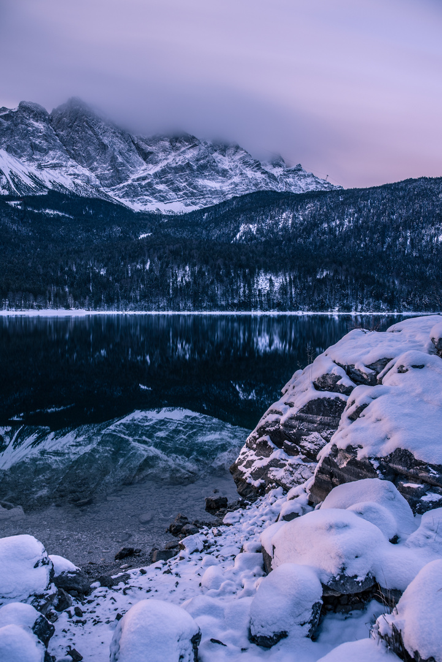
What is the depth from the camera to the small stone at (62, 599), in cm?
502.0
